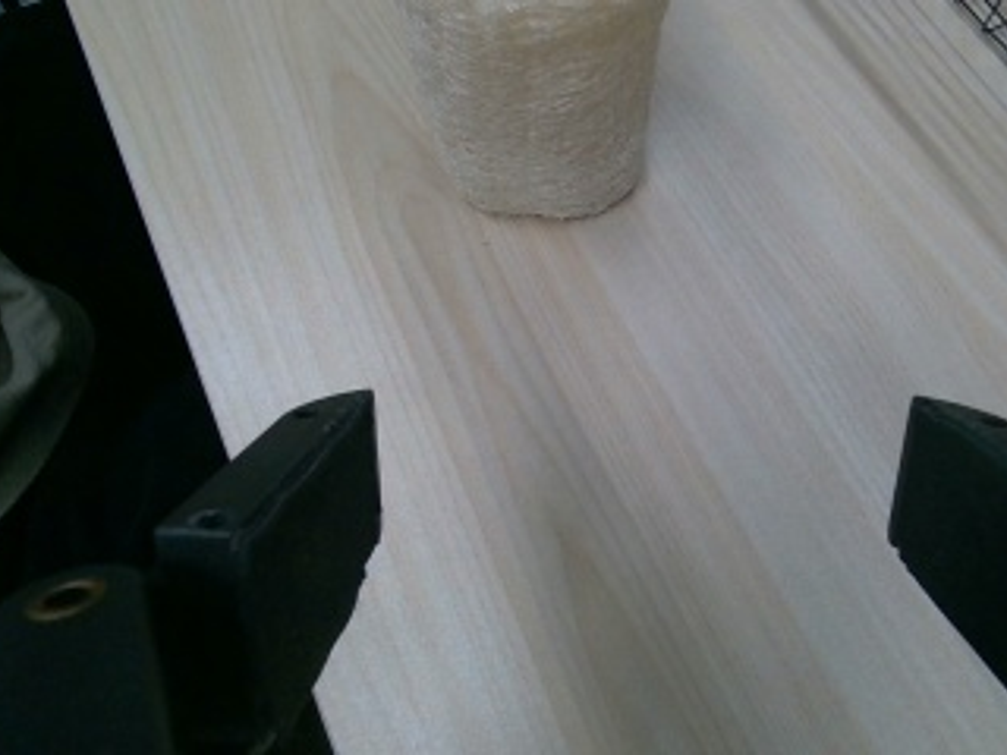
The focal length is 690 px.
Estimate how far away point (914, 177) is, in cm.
18.7
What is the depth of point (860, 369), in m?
0.173
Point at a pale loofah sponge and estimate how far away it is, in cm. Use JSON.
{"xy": [533, 67], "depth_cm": 13.8}
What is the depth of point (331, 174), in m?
0.197
